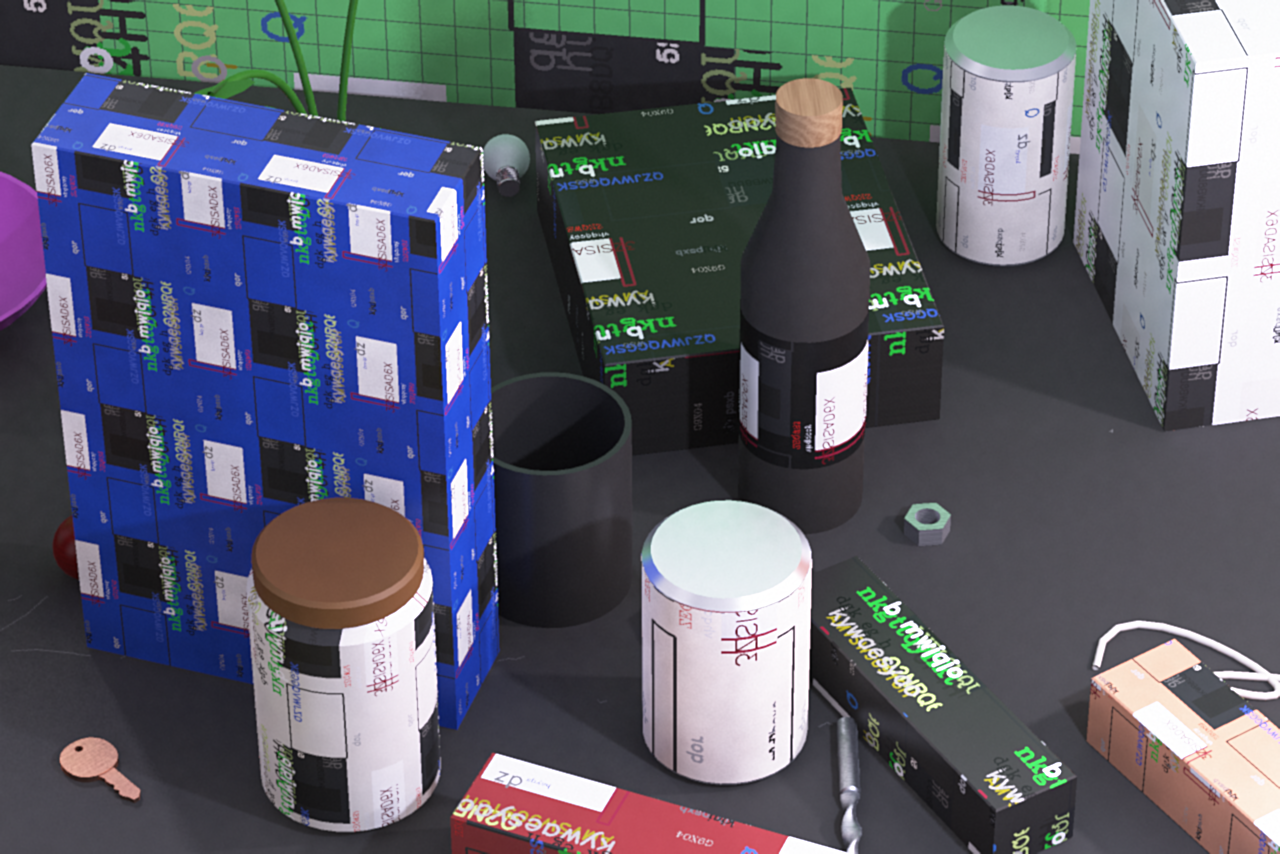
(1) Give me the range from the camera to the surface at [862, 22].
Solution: Looks like 2.34 m.
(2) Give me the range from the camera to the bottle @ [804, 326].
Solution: Looks like 2.04 m.
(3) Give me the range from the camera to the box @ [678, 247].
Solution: Looks like 2.20 m.
